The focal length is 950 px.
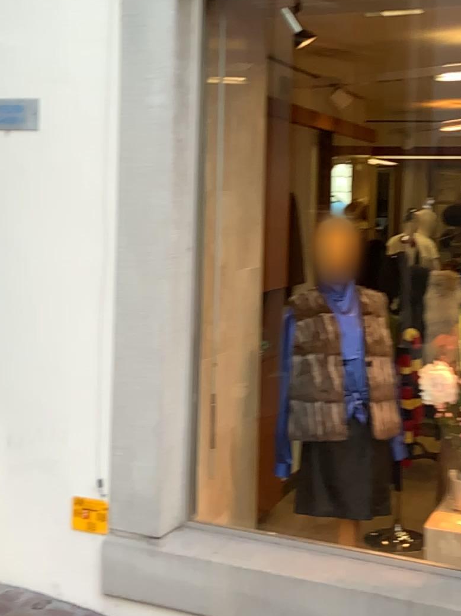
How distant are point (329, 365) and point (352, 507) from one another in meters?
0.52

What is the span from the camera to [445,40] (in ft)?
14.4

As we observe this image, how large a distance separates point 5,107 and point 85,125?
0.33 meters

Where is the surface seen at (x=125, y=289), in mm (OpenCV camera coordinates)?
(-338, -61, 3104)

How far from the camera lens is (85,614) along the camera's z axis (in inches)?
127

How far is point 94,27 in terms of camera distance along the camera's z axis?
3.10m

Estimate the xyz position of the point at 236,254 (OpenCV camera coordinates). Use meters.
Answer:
(0.02, -0.20, 3.50)

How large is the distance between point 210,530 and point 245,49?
1745 mm

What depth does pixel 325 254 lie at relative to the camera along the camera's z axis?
3554mm

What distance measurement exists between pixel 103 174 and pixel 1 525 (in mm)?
1274

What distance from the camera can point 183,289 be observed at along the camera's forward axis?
10.7 ft

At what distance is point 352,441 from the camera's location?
3.50 m

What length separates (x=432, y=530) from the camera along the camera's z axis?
3166 millimetres

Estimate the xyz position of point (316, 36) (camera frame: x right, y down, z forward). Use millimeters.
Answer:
(408, -1293, 4400)

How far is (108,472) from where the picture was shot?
3.19 meters

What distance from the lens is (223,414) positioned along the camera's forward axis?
3.49m
